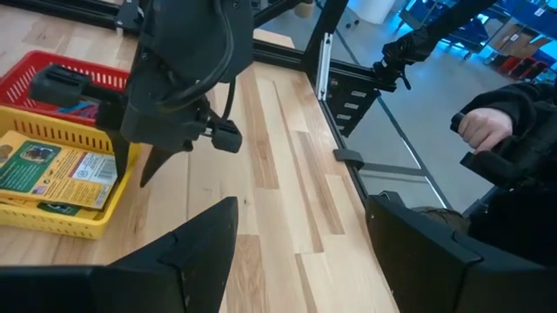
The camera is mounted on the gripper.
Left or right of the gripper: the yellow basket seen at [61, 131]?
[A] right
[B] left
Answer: [B] left
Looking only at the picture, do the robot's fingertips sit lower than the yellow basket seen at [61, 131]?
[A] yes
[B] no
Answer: [A] yes
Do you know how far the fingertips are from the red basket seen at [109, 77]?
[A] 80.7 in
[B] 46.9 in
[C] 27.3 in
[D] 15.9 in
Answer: [D] 15.9 in
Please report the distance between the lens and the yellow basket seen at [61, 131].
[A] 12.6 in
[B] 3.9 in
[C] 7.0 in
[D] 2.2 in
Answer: [A] 12.6 in
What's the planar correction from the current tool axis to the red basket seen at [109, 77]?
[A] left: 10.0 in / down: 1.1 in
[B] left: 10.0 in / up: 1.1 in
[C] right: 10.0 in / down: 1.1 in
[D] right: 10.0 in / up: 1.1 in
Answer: [B] left: 10.0 in / up: 1.1 in
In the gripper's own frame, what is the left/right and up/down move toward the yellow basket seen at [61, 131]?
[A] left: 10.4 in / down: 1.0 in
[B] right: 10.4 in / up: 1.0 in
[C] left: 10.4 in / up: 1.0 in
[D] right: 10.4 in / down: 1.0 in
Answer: [A] left: 10.4 in / down: 1.0 in
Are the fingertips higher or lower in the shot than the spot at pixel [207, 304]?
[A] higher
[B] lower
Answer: [A] higher
